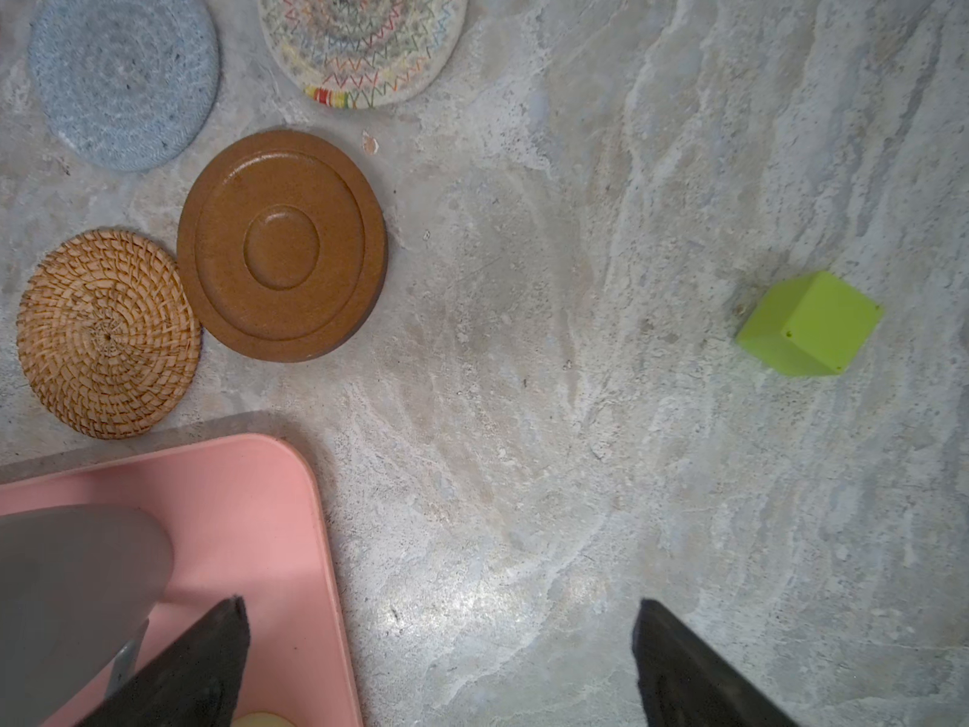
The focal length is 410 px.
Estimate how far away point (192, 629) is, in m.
0.082
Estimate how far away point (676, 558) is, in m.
0.202
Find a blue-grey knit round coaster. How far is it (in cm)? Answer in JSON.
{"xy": [122, 59], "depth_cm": 22.4}
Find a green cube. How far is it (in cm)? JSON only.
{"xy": [812, 322], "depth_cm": 16.7}
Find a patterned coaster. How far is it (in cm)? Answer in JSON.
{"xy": [364, 54], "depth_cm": 20.6}
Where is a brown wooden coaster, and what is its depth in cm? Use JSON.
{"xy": [283, 233], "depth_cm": 21.2}
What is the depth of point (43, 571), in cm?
15.8
